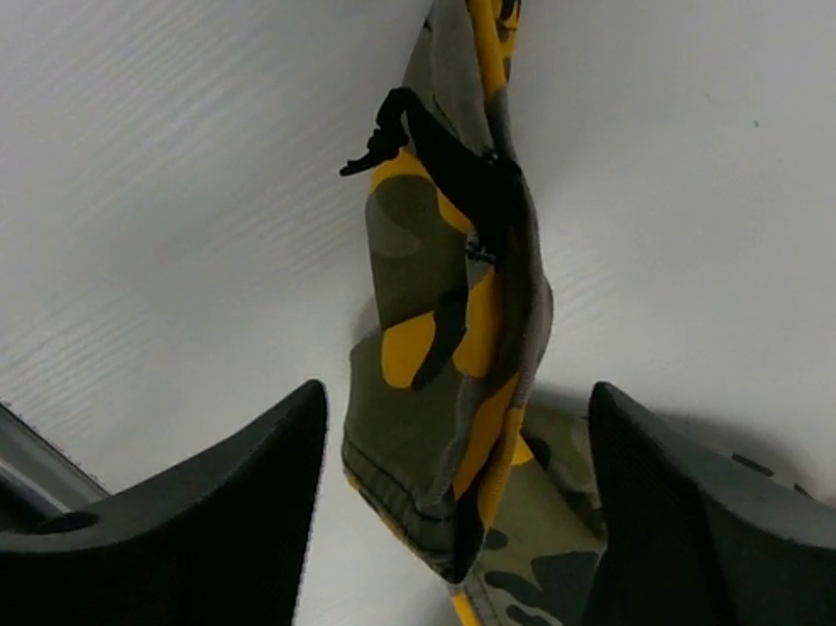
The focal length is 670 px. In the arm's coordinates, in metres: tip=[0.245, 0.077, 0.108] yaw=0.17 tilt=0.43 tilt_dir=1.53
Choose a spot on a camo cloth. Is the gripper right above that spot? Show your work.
Camo cloth: at (481, 481)
Where the gripper would land: (431, 252)
Error right in the image ≈ 0.006 m
Error up in the image ≈ -0.027 m
Image right, in the arm's axes = (cos(yaw), sin(yaw)) = (cos(0.17), sin(0.17)) = (0.986, 0.169)
Image up, in the arm's axes = (-sin(yaw), cos(yaw)) = (-0.169, 0.986)
Move = error right × image right + error up × image up = 0.006 × (0.986, 0.169) + (-0.027) × (-0.169, 0.986) = (0.010, -0.026) m
Goal = tip + move = (0.245, 0.077) + (0.010, -0.026) = (0.255, 0.051) m
Distance to move = √(0.010² + (-0.026)²) = 0.028 m
Lined up (within 0.02 m)? 0.028 ≥ 0.02, so no
